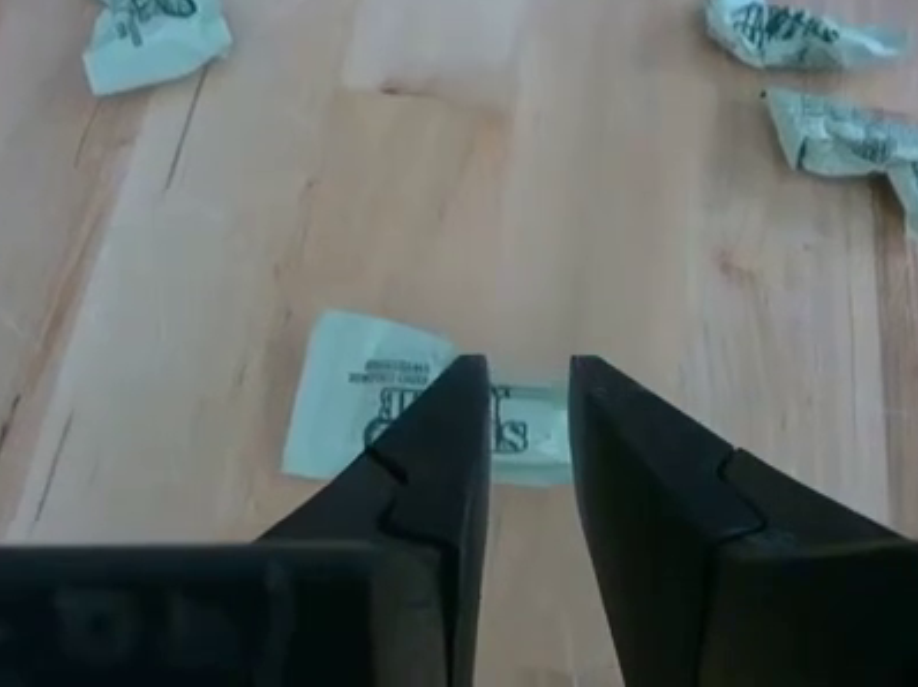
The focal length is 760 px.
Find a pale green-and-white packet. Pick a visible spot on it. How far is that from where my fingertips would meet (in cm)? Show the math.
Where the fingertips would meet: at (545, 396), depth ≈ 10.9 cm
Pale green-and-white packet: at (778, 38), depth ≈ 18.6 cm
Ahead = object depth - fingertip depth = 18.6 - 10.9 = 7.7 cm
Right of the fingertips ≈ 6.5 cm
Down from the fingertips ≈ -7.6 cm
Straight-line distance = √(ahead² + right² + down²) = √(7.7² + 6.5² + (-7.6)²) = 12.6 cm
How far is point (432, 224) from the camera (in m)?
0.174
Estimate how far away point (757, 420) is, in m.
0.159
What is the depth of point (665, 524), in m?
0.069
